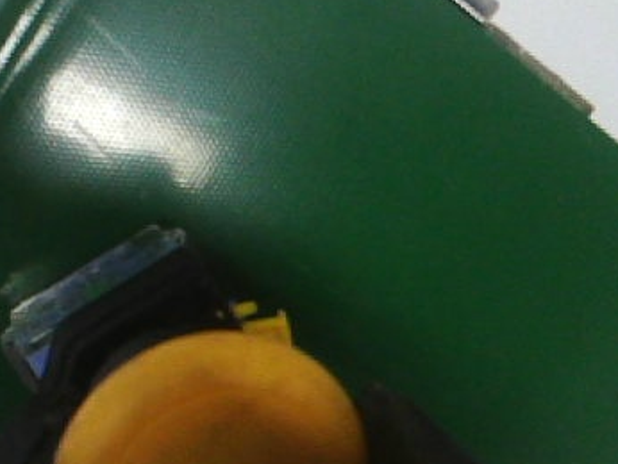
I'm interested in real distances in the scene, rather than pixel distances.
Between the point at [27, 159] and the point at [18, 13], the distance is 2.6 cm.
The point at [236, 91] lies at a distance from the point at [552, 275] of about 8.0 cm.
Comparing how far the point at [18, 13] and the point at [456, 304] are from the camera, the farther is the point at [456, 304].
